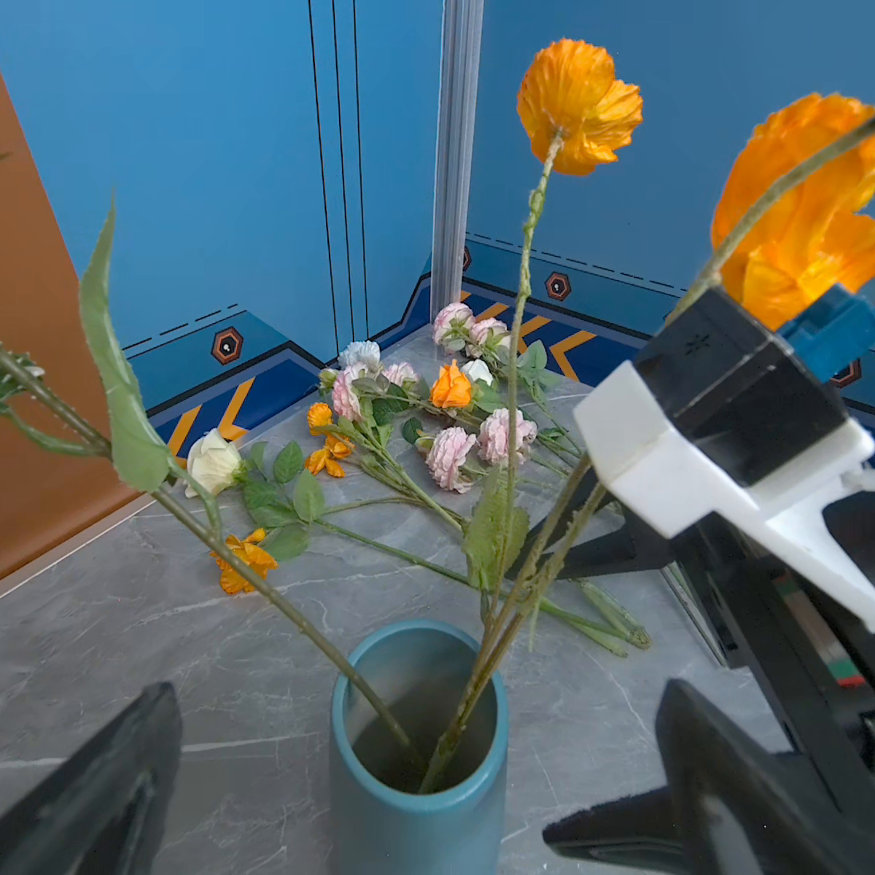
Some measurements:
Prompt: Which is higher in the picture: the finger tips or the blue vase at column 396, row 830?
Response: the finger tips

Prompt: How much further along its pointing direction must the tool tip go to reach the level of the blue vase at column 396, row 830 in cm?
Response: 3.6

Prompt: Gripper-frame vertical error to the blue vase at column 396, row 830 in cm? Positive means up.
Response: -11.3

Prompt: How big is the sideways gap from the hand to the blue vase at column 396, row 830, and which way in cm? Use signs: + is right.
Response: -0.7

